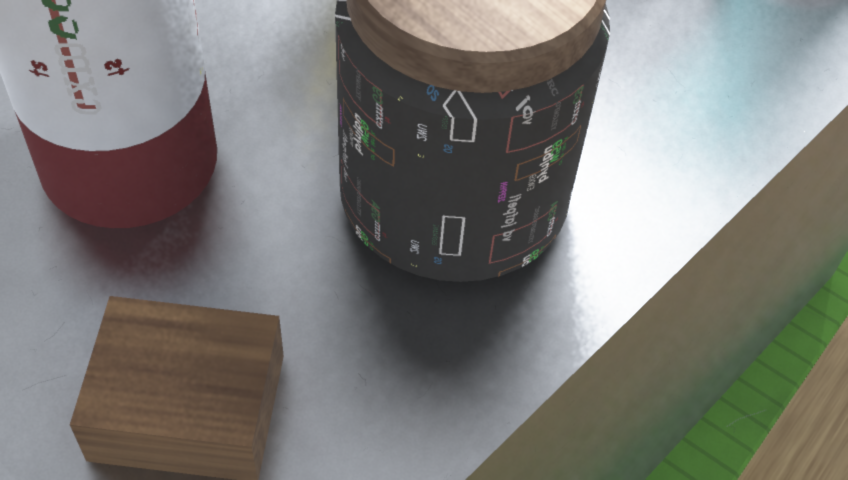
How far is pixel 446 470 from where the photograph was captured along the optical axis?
13.59 inches

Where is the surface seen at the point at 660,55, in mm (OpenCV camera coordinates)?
(88, -69, 443)

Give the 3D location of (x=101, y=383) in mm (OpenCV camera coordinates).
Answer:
(-89, 40, 330)

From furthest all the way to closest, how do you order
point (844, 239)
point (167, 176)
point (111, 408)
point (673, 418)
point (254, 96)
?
point (844, 239), point (673, 418), point (254, 96), point (167, 176), point (111, 408)

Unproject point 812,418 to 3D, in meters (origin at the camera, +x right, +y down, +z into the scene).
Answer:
(0.483, 0.222, 1.483)

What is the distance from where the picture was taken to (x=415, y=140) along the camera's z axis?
0.323 metres

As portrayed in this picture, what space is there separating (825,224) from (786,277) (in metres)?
0.032

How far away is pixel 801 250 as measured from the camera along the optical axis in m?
0.571

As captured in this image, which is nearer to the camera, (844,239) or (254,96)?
(254,96)

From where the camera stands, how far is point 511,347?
0.369 metres

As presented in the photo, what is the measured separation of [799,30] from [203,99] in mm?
229

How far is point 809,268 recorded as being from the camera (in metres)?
0.634

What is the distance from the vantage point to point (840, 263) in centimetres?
74.4

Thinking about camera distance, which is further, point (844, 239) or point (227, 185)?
point (844, 239)

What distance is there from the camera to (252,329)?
34.2 centimetres

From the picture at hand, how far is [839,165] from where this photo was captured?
0.502 metres

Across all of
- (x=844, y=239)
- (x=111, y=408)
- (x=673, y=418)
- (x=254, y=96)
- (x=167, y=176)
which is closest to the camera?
(x=111, y=408)

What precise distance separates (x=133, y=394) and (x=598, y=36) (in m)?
0.161

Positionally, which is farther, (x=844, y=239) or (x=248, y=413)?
(x=844, y=239)

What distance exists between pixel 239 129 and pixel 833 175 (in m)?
0.255

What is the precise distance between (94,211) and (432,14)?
0.141 metres

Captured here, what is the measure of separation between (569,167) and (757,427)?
0.377 m

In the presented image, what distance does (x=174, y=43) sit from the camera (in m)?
0.341
